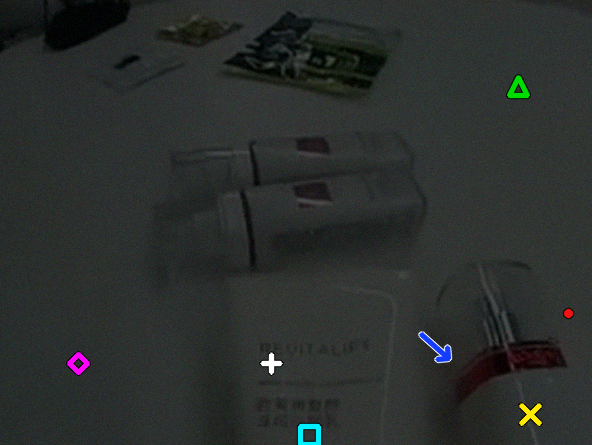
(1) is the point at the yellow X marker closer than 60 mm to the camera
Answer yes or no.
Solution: no
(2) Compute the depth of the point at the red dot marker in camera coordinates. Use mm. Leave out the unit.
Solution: 188
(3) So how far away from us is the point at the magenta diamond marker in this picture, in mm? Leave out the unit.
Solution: 164
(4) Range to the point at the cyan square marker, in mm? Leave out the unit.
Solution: 102
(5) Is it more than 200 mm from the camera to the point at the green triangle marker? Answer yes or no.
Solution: yes
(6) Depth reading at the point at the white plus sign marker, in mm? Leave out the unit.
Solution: 113
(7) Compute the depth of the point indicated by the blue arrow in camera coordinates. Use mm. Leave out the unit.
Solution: 167
